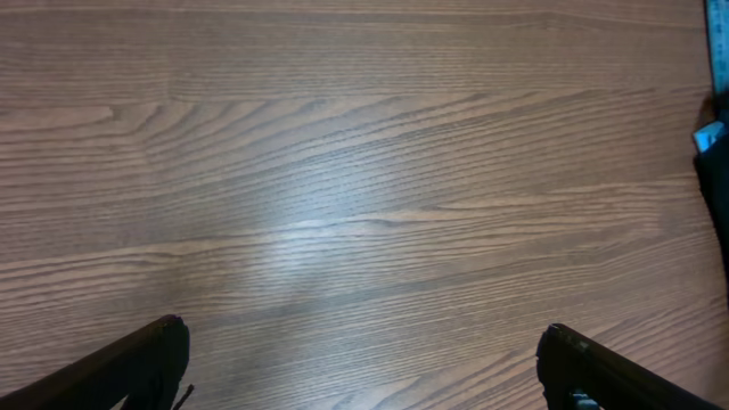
Q: Tell me the distance from the viewpoint to point x=354, y=26. Answer in a sentence.
A: I'd estimate 15.2 inches.
Q: what is distance of point x=664, y=383 to the camera
Answer in a sentence.
A: Point x=664, y=383 sits about 2.5 inches away.
Q: Please tell me the depth of point x=399, y=76 as seen from the camera. Answer in a sentence.
A: It's about 15.4 inches away.
Q: Is it point x=607, y=106 or point x=294, y=328 that's closer to the camera? Answer in a sentence.
A: That would be point x=294, y=328.
